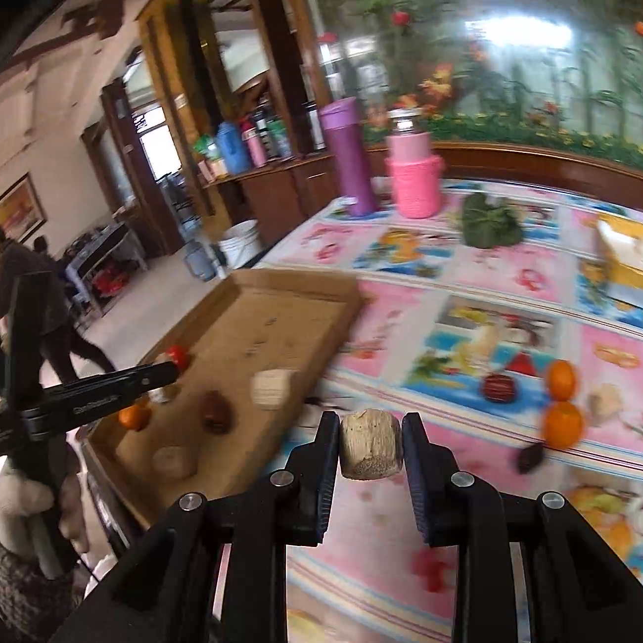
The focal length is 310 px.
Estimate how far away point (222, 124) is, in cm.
131.2
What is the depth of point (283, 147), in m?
1.447
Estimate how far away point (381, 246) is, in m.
0.426
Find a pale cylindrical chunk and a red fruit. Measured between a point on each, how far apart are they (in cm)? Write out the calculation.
Pale cylindrical chunk: pixel (371, 445), depth ≈ 10.6 cm
Red fruit: pixel (498, 387), depth ≈ 21.0 cm
Gap across the image ≈ 9.7 cm
Depth gap = 21.0 − 10.6 = 10.4 cm
Total distance = √(gap across the image² + depth gap²) = √(9.7² + 10.4²) = 14.2 cm
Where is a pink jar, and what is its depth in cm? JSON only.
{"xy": [414, 171], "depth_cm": 41.0}
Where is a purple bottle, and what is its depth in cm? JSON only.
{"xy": [348, 156], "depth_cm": 45.1}
